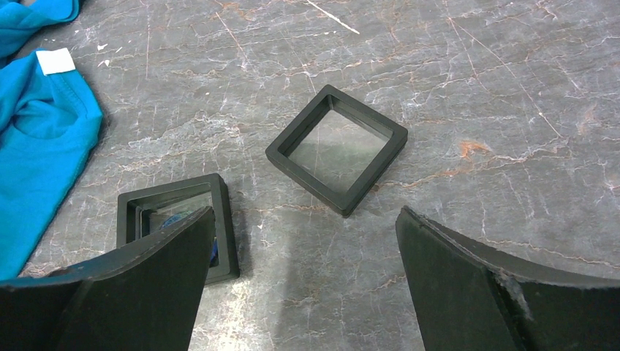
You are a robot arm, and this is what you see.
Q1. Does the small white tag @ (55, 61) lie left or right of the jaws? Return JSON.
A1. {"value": "left"}

